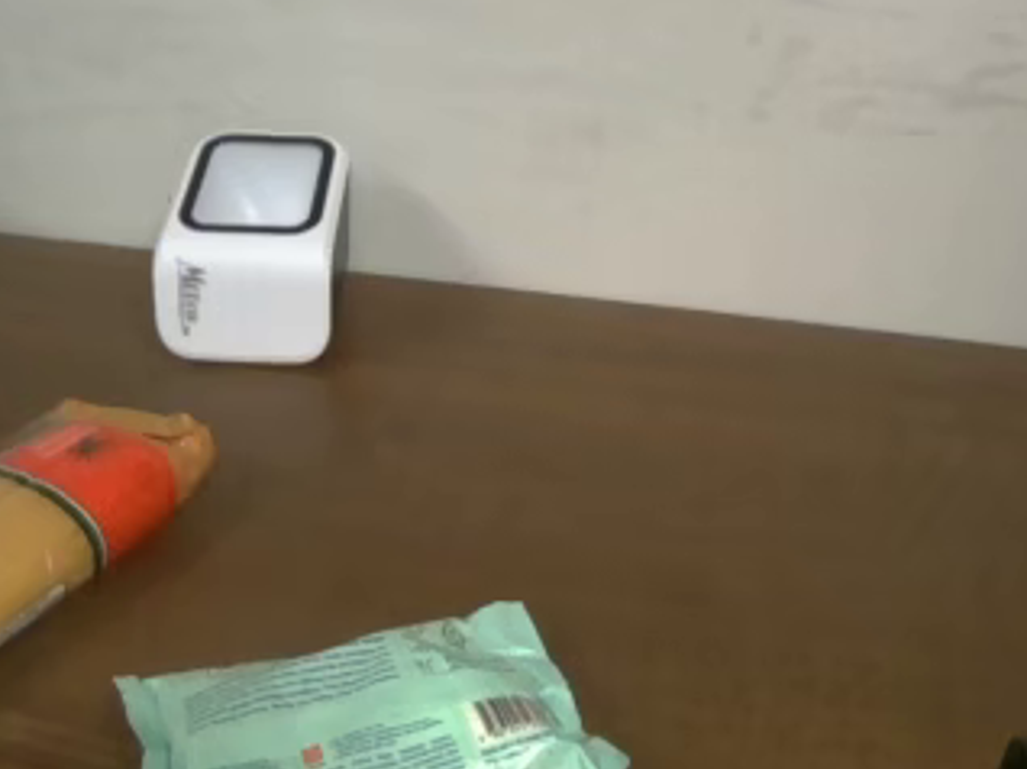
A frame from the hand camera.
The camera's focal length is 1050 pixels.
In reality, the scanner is 8.9 cm wide.
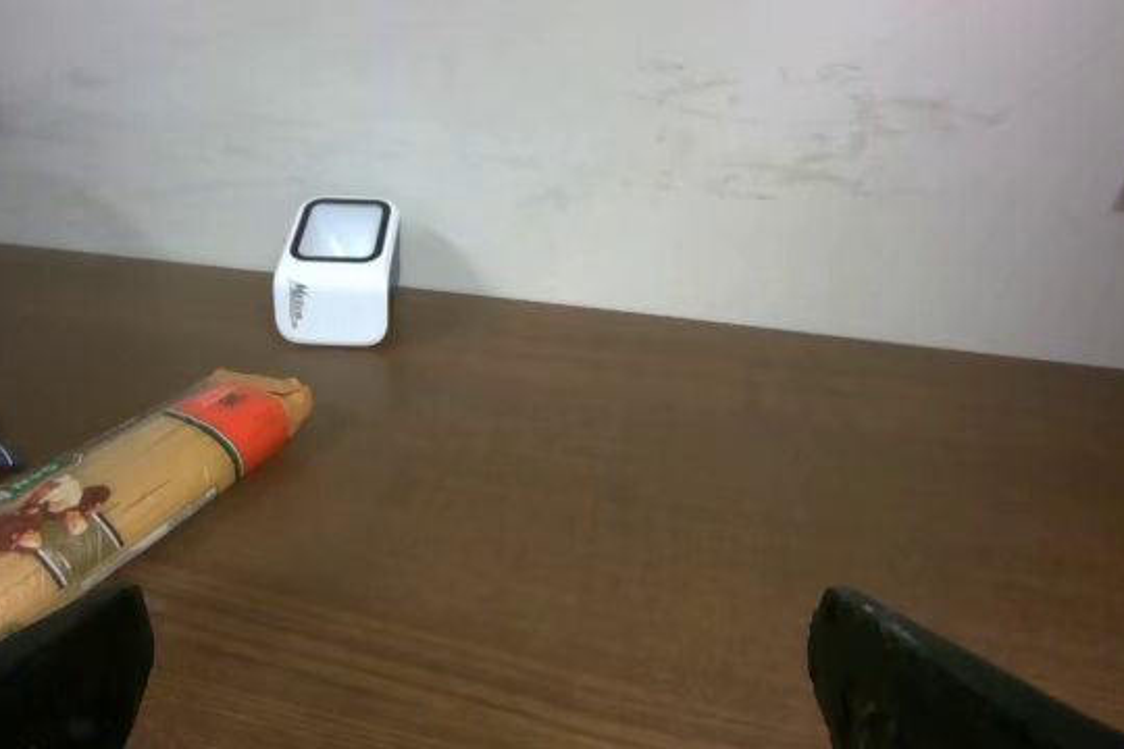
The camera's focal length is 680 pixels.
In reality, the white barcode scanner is 9.0 cm wide.
